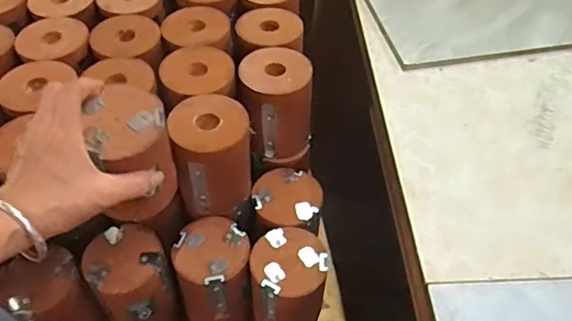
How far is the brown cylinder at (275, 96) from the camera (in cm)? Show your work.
Edge pixels: (274, 47), (274, 160)
Physical span ~ 12.9 cm
Span in the image = 160 - 47 = 113 px
Focal length ~ 520 px
Depth = focal length * physical span / span in the image = 520 * 12.9 / 113 = 59.4 cm
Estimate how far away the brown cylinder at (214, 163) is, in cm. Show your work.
Edge pixels: (207, 94), (211, 215)
Physical span ~ 12.8 cm
Span in the image = sqrt((211 - 207)**2 + (215 - 94)**2) = 121 px
Depth = focal length * physical span / span in the image = 520 * 12.8 / 121 = 55.0 cm
